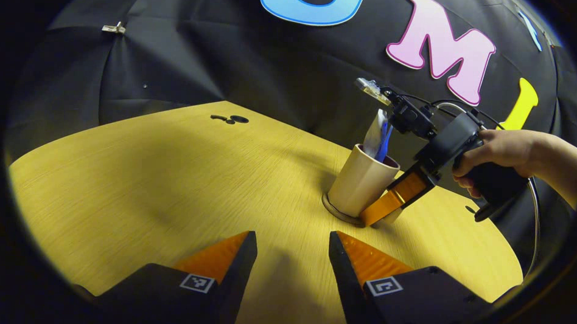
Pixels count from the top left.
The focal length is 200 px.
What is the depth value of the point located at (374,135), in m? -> 0.251m.
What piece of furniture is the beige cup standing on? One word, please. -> Table
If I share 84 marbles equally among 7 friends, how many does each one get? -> Each friend gets 12 marbles.
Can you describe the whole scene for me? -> A light wooden table stands in front of a dark sheet decorated with colorful letters. A hand on the right holds a black gripper with orange fingers up against a beige cup that has white and blue items in it. Another pair of black and orange gripper fingers reaches in from the bottom of the view.
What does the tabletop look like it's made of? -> It looks like it's made of light-colored wood or a wood-effect laminate.
